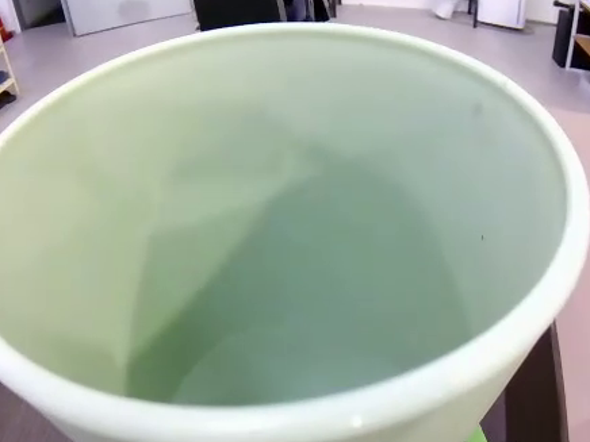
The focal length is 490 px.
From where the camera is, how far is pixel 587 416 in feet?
0.59

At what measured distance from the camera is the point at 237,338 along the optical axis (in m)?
0.15

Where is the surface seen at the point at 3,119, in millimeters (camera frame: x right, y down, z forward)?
(-1732, -634, 2537)

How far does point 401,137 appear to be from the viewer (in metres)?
0.12

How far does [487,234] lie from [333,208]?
46 mm

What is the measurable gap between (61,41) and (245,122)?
14.014ft

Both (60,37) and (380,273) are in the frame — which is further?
(60,37)

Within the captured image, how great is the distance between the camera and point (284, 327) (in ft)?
0.49

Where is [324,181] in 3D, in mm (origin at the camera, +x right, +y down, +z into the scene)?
(8, -11, 131)

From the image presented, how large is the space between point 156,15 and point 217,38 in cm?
399.4

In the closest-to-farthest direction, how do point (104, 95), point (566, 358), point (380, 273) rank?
point (104, 95)
point (380, 273)
point (566, 358)

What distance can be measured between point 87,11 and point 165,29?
0.76 m

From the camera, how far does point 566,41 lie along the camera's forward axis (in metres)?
2.48

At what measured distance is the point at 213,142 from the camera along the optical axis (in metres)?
0.13

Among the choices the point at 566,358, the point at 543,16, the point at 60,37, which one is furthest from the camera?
the point at 60,37

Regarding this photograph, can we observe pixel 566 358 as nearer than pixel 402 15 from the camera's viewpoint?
Yes

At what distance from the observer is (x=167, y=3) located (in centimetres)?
354.6

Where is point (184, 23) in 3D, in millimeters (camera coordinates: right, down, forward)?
(-827, -1505, 3460)

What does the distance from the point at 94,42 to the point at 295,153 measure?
12.743 feet

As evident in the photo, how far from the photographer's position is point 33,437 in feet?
0.63

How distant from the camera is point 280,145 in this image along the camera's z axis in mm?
128

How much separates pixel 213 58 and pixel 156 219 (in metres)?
0.04
